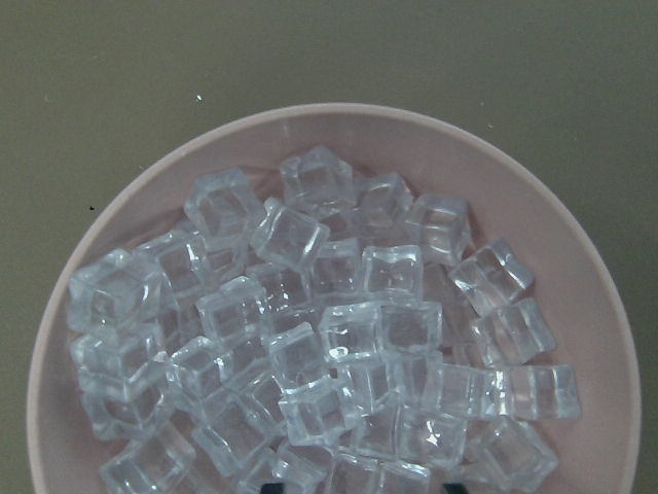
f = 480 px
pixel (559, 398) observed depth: 8 in.
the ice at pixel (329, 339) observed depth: 8 in.
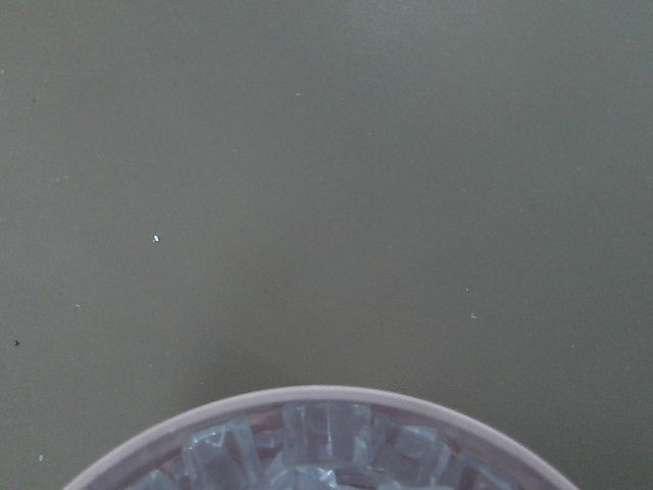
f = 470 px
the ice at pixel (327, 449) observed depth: 7 in.
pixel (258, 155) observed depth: 10 in.
